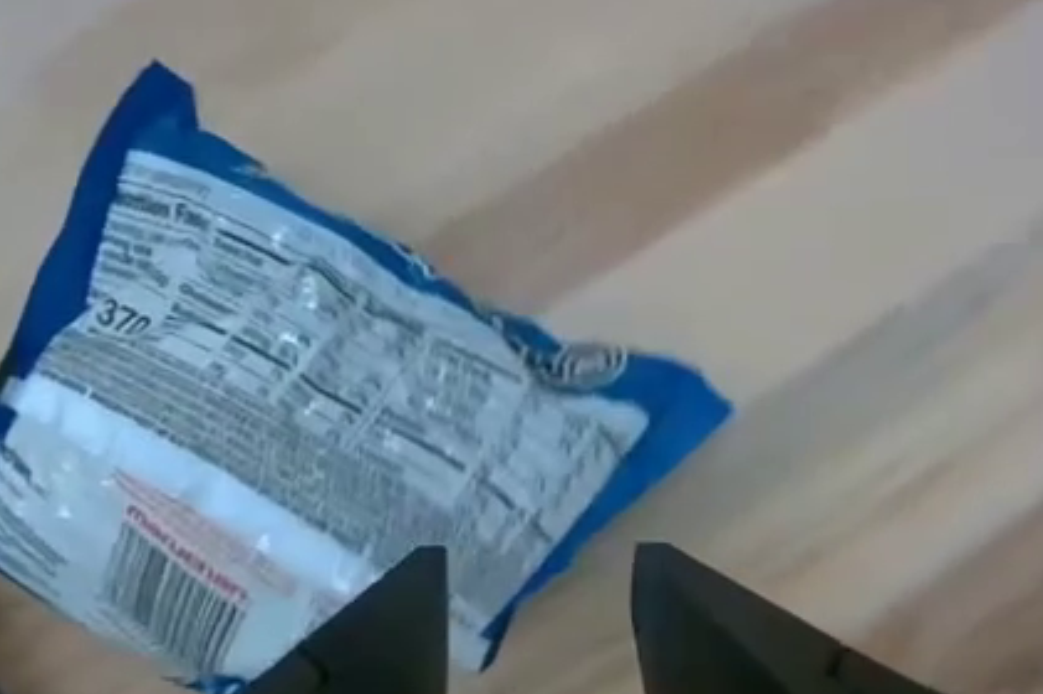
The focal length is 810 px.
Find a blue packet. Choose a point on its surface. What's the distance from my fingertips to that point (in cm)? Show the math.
Where the fingertips would meet: at (552, 582), depth: about 11.0 cm
Blue packet: at (301, 484), depth: about 13.9 cm
Ahead = object depth - fingertip depth = 13.9 - 11.0 = 2.9 cm
Right of the fingertips: about -4.1 cm
Down from the fingertips: about -1.2 cm
Total distance = sqrt(ahead^2 + right^2 + down^2) = sqrt(2.9^2 + (-4.1)^2 + (-1.2)^2) = 5.2 cm
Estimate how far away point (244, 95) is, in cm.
20.4
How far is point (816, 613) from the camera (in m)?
0.18
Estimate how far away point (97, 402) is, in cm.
14.8
